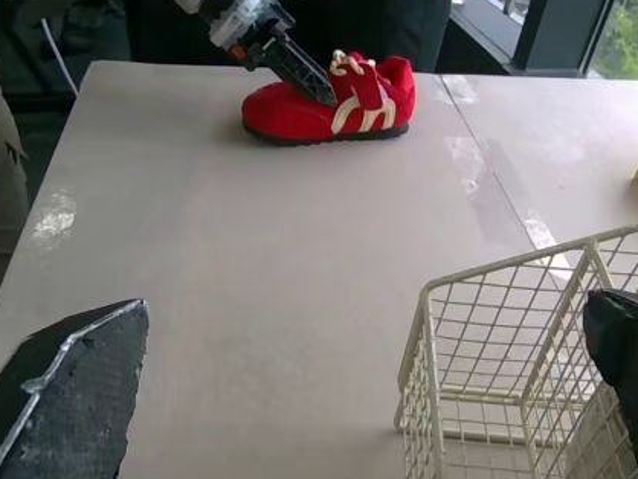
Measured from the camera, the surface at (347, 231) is 44.9cm away.
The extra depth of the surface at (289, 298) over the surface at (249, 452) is 8.4cm.
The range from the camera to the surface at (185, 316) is 37.6cm.
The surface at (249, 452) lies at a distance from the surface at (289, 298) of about 11.2cm.
